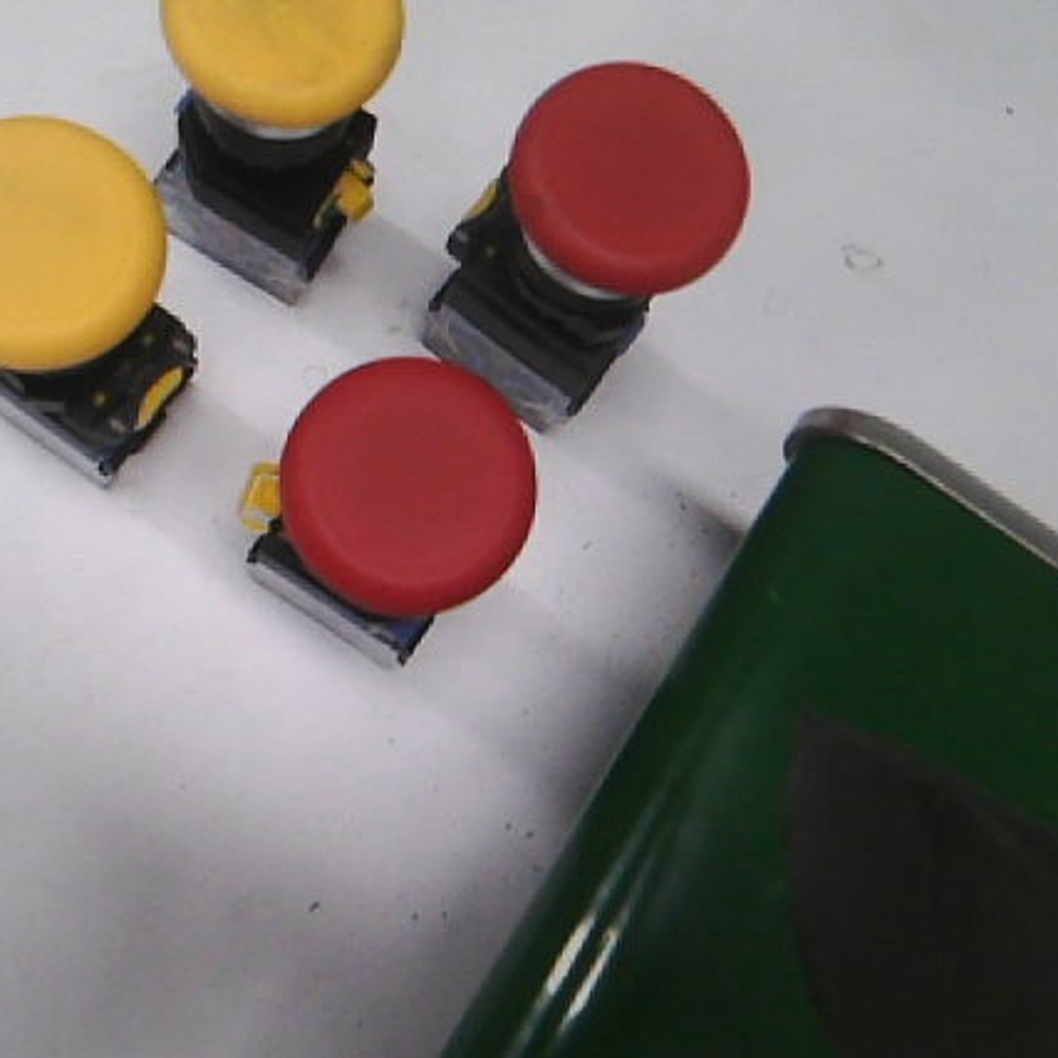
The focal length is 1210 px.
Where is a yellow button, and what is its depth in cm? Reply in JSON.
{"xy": [33, 236], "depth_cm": 17.6}
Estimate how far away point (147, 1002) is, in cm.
22.7
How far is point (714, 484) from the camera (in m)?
0.260
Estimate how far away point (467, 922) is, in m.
0.236
